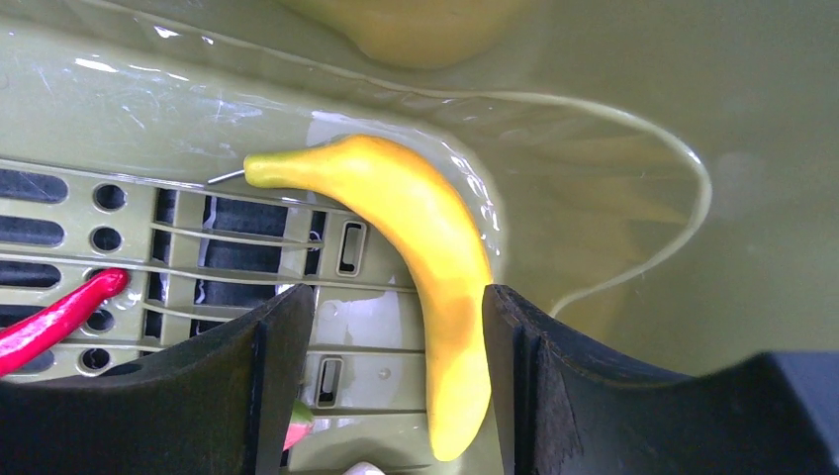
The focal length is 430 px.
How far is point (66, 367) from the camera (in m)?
0.16
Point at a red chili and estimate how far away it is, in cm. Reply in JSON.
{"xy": [27, 338], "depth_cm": 14.1}
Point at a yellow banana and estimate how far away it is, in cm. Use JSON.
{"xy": [368, 172], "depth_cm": 16.0}
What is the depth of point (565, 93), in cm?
11.9
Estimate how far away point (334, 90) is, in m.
0.16
